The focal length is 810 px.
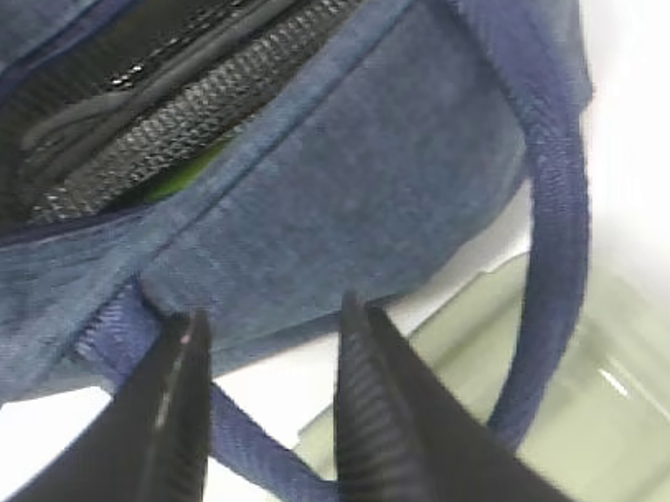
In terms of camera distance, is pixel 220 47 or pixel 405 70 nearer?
pixel 405 70

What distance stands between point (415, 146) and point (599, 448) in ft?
0.392

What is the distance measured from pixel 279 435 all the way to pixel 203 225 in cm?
17.3

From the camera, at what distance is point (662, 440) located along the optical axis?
254mm

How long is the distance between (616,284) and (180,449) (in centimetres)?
21.6

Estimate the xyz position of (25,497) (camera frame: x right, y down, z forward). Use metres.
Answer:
(-0.027, 0.022, 0.072)

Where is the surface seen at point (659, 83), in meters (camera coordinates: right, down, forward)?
(0.135, -0.070, 0.346)

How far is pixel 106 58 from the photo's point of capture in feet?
1.051

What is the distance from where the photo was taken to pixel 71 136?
339 millimetres

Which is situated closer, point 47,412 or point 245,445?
point 245,445

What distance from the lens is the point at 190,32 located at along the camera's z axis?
0.340 metres

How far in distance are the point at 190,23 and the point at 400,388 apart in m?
0.277

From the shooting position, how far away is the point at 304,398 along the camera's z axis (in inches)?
13.15

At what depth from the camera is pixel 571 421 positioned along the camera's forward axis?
0.260 metres

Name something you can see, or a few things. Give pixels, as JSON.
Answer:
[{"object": "cucumber", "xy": [180, 174]}]

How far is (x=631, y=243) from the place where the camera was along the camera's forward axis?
330 mm

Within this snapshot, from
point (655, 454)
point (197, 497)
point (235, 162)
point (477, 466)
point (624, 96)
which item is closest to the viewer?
point (477, 466)

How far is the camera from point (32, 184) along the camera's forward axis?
342 mm
